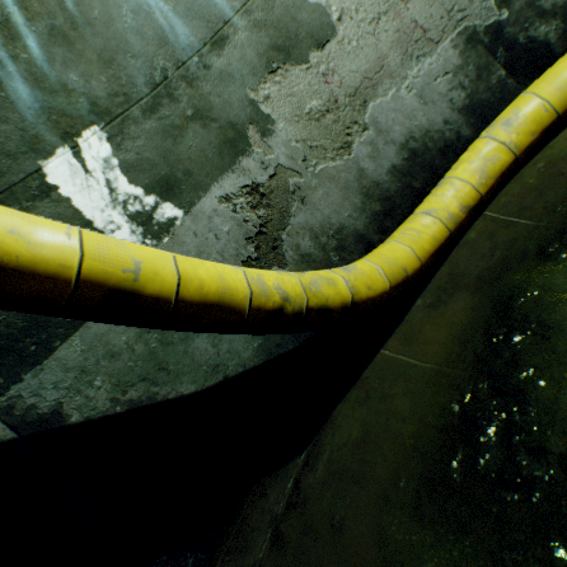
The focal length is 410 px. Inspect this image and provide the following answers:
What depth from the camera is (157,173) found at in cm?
322

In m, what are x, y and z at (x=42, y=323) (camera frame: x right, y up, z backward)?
(-1.51, -0.25, -2.40)

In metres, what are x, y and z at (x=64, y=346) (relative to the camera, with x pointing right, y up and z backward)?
(-1.38, -0.40, -2.43)

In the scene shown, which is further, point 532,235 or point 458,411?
point 532,235

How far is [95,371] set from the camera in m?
2.48

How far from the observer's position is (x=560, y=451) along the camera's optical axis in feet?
7.24

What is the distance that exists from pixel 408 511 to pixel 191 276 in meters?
1.78

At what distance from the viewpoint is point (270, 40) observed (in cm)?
371

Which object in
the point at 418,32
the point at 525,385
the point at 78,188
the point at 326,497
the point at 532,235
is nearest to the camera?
the point at 525,385

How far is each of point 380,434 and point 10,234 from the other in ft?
8.26

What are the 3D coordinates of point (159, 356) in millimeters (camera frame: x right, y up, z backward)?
(-880, -515, -2788)

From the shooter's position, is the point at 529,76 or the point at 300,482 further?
the point at 529,76

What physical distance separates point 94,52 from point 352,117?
7.64 feet

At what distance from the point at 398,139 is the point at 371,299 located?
5.97ft

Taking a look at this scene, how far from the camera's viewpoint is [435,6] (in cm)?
383

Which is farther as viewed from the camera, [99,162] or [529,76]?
[529,76]

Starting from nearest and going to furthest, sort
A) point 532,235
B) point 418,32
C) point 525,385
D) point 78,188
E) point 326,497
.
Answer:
1. point 525,385
2. point 326,497
3. point 78,188
4. point 532,235
5. point 418,32

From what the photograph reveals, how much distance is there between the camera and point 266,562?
244 centimetres

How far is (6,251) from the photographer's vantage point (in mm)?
1410

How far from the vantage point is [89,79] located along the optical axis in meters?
2.96

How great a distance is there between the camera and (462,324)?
10.6 ft

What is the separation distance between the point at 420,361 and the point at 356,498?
1.11 metres

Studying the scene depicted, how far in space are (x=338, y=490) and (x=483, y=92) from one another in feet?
12.3
